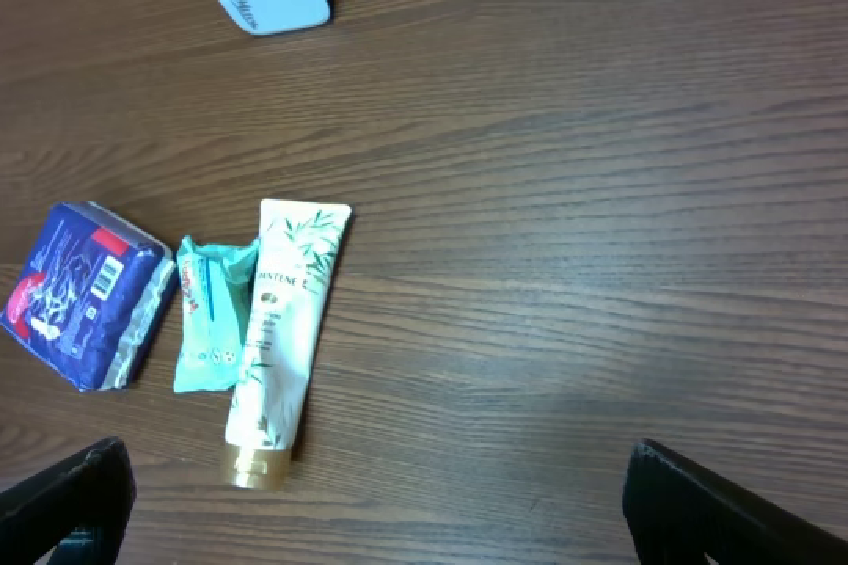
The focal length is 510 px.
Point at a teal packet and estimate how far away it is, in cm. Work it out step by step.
Position in the image: (214, 266)
Endpoints: (213, 389), (218, 245)
Size in pixels = sqrt((218 - 213)^2 + (389 - 245)^2) = 144 px
Actual size: about 11.6 cm
Depth = focal length * actual size / size in pixels = 510 * 11.6 / 144 = 41.1 cm
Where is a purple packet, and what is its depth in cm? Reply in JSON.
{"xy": [91, 292], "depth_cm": 40.6}
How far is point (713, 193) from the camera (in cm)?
31.6
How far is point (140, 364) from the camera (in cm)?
45.5
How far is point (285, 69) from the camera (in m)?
0.44
